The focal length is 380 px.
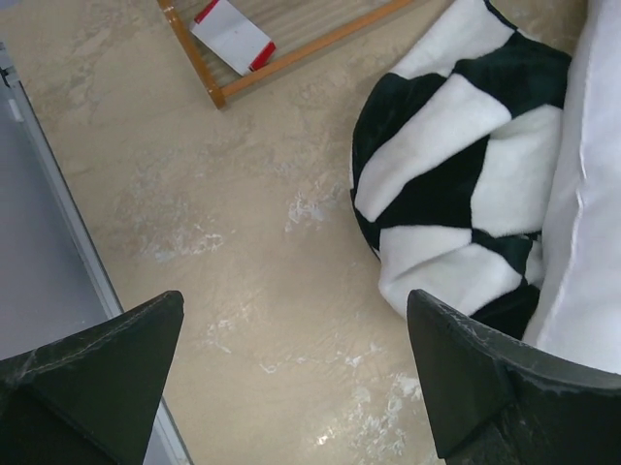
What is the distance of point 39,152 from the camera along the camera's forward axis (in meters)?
0.40

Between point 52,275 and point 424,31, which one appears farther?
point 424,31

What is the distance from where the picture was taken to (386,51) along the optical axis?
16.44 inches

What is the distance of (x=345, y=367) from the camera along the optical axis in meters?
0.39

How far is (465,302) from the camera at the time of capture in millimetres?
304

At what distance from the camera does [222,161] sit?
40.2cm

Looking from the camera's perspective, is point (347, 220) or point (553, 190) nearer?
point (553, 190)

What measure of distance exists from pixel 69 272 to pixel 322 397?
0.28 metres

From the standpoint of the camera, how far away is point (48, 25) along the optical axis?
40.6 cm

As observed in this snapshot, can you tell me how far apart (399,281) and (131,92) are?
34.3 cm

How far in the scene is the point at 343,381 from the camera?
390mm

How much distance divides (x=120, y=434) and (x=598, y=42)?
44.1 cm

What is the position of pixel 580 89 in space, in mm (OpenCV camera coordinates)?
(231, -128, 325)

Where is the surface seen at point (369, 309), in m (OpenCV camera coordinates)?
(0.056, 0.077, 0.396)

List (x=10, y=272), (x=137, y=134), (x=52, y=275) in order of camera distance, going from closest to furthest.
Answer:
(x=10, y=272) < (x=52, y=275) < (x=137, y=134)

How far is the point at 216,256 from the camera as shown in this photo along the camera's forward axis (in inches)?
15.53

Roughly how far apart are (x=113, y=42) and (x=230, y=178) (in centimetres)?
20.0

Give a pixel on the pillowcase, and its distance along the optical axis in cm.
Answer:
(456, 184), 32.8 cm

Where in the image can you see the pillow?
(592, 242)
